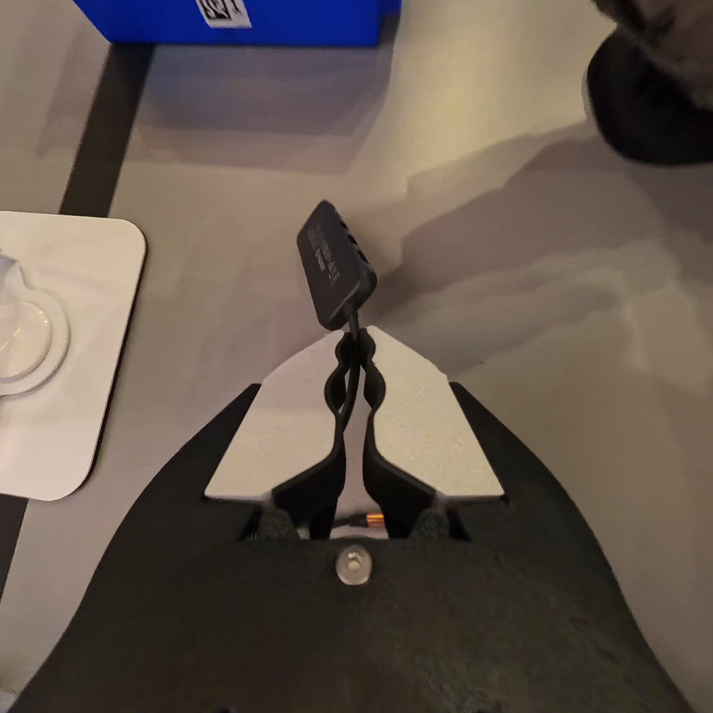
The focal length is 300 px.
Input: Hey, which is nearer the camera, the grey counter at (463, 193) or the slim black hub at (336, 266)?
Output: the slim black hub
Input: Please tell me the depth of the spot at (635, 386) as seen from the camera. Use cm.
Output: 20.9 cm
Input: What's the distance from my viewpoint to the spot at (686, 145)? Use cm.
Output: 22.1 cm
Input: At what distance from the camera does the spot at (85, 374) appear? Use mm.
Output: 234 mm
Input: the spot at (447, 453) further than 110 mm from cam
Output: no
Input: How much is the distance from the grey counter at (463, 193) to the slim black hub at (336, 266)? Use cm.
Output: 15.1 cm
